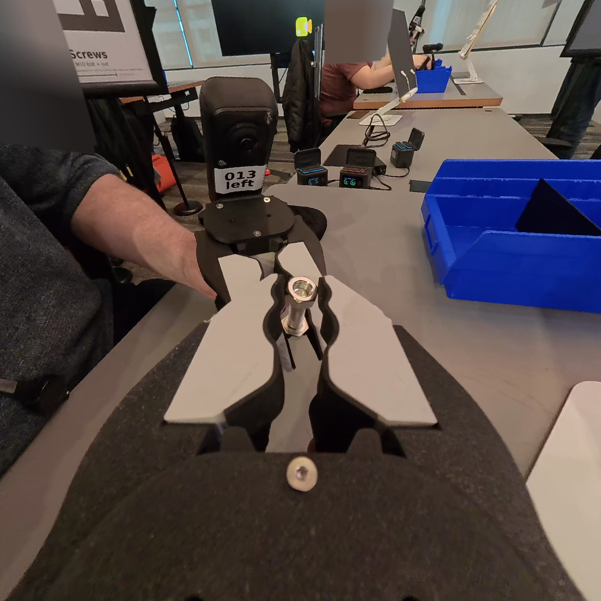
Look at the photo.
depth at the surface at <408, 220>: 0.461 m.
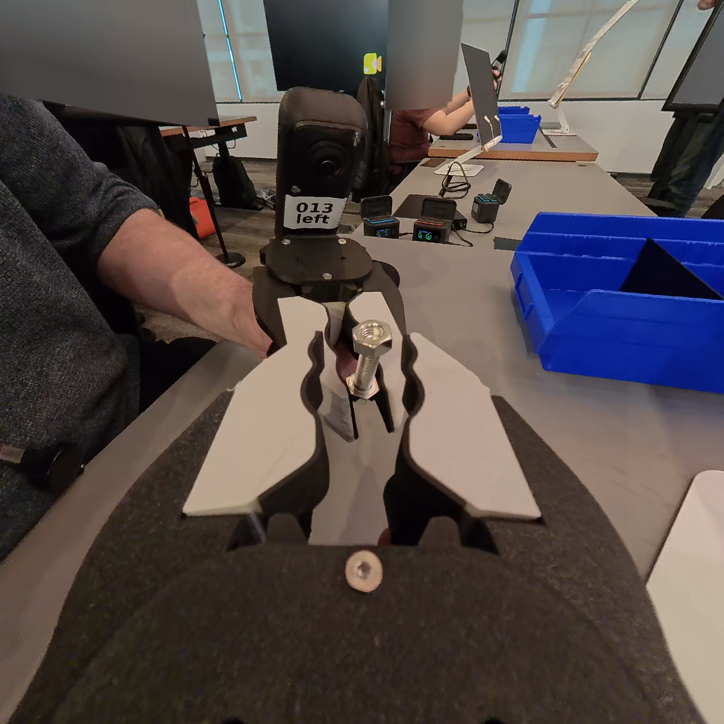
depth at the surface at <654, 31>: 3.152 m.
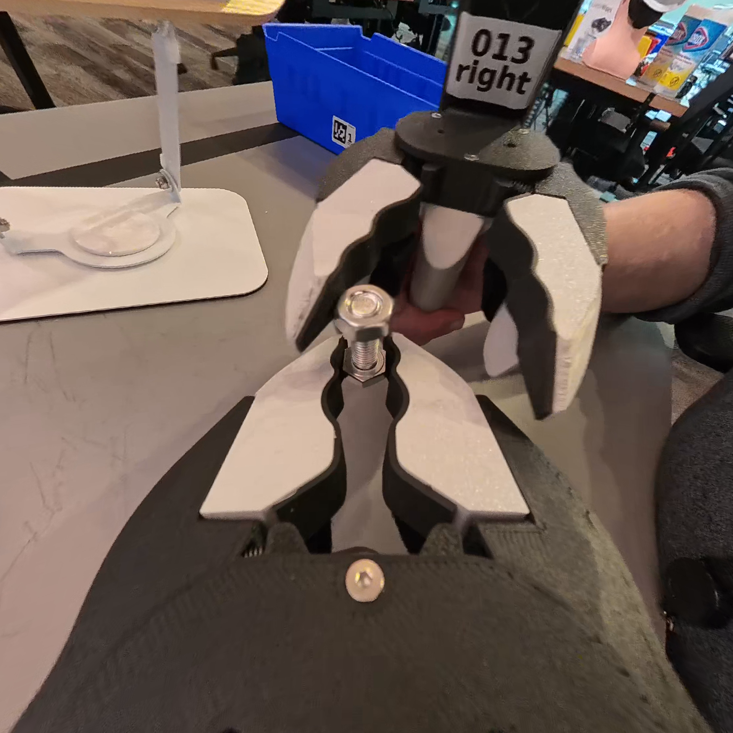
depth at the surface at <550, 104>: 2.417 m.
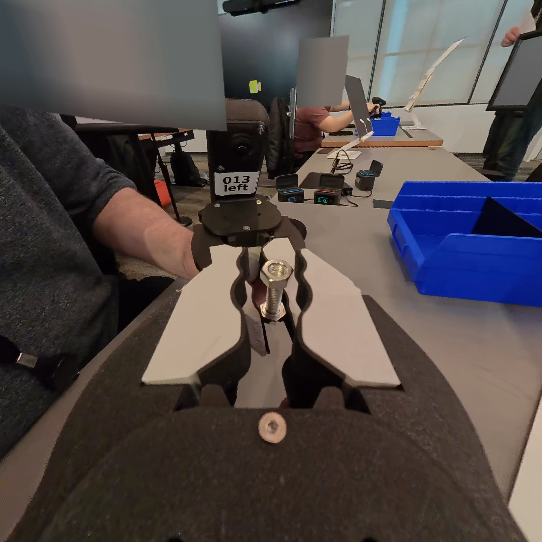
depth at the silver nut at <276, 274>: 0.130 m.
